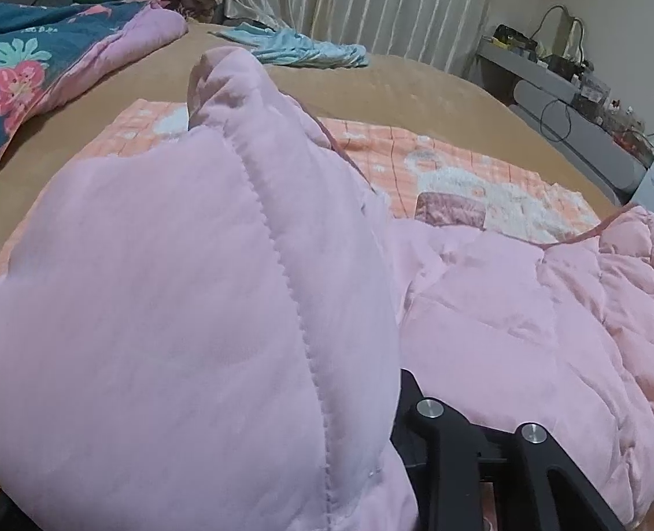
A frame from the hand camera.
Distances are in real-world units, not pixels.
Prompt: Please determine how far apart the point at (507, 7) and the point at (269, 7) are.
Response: 76.3 inches

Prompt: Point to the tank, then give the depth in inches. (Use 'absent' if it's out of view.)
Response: absent

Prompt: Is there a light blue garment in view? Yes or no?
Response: Yes

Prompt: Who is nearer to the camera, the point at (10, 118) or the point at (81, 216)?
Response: The point at (81, 216)

